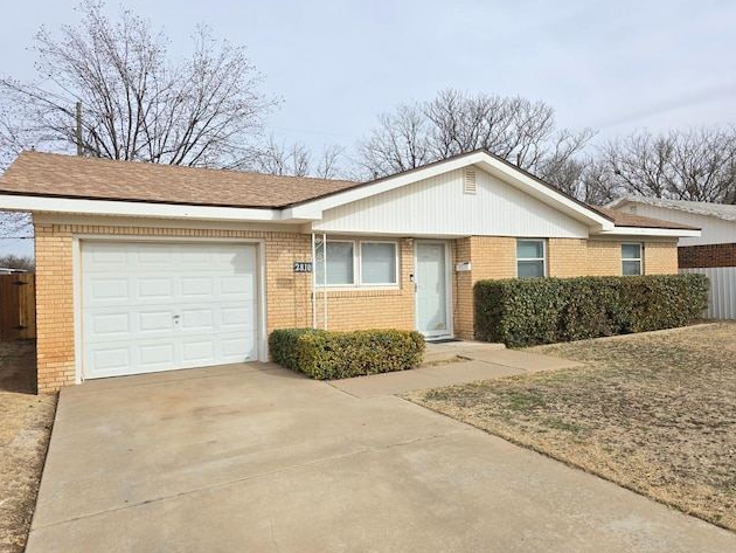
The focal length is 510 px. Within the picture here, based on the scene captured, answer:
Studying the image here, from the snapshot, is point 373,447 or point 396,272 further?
point 396,272

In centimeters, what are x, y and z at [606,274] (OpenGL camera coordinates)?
(639, 6, -1360)

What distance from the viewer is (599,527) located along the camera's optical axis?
3.27m

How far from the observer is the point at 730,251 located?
1675 cm

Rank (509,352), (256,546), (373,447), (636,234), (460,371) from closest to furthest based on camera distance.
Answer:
(256,546) → (373,447) → (460,371) → (509,352) → (636,234)

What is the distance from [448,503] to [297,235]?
6756 millimetres

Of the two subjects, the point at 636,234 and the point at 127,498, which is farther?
the point at 636,234

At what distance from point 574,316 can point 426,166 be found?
191 inches

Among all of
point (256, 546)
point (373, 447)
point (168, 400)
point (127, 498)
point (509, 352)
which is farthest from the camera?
point (509, 352)

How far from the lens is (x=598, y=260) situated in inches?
532

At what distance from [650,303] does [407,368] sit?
25.6ft

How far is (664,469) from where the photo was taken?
4166 millimetres

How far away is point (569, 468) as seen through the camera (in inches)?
167

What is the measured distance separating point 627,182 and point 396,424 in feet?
132

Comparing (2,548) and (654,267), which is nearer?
(2,548)

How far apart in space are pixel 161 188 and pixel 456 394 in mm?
6004

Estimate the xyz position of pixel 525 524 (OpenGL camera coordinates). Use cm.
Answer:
(103, -163, -335)

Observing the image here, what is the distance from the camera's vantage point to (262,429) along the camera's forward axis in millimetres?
5484

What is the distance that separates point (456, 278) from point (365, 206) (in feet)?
10.1

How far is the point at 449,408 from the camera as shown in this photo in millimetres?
6157

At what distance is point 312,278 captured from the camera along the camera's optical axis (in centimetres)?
981

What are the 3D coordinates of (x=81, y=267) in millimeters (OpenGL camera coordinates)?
(-4474, 146, -7978)

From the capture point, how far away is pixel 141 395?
7083 mm
